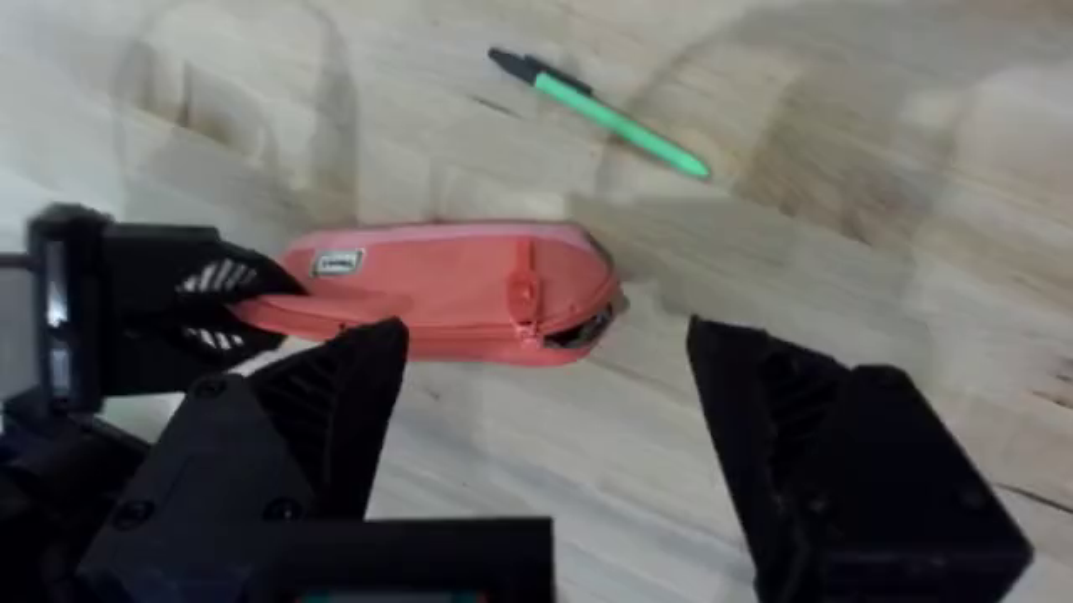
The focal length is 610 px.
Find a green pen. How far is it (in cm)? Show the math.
Position in the image: (527, 67)
Opposite edges: (496, 49), (709, 172)
Span in pixels = sqrt((709 - 496)^2 + (172 - 49)^2) = 246 px
Physical span ≈ 14.3 cm
Distance = focal length * physical span / span in pixels = 610 * 14.3 / 246 = 35.5 cm
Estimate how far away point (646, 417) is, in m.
0.412
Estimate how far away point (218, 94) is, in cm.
42.0
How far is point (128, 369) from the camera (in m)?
0.319
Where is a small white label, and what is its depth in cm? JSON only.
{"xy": [337, 262], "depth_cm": 38.5}
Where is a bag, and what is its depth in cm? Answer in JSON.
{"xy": [500, 290], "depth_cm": 33.7}
